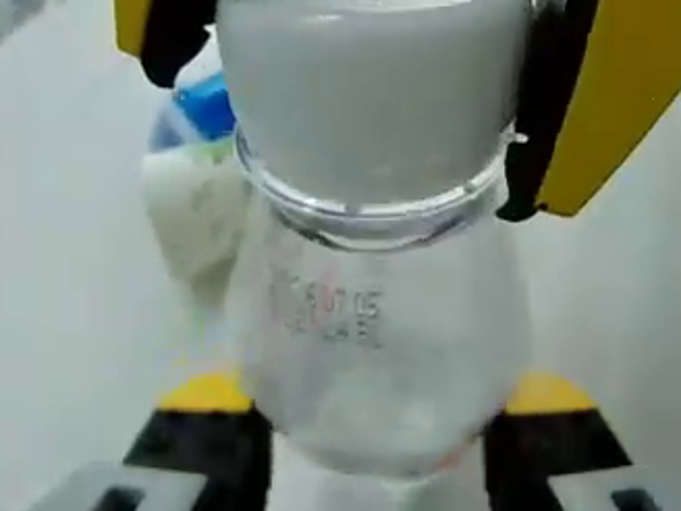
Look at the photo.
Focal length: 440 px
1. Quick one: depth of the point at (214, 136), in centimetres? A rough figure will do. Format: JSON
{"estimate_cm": 27}
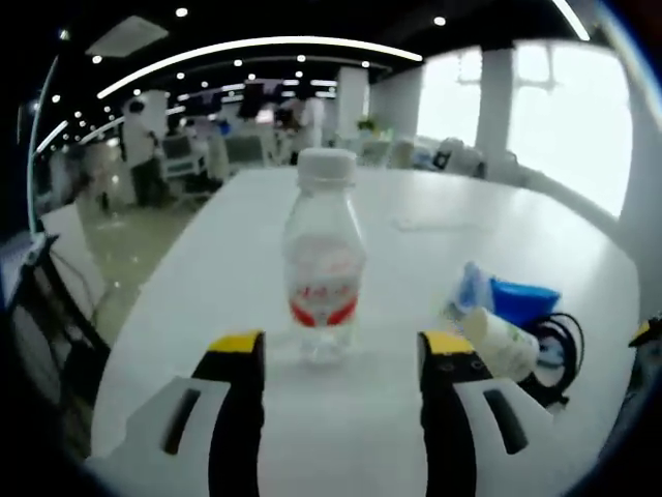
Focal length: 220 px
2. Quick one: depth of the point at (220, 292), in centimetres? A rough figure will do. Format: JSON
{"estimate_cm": 25}
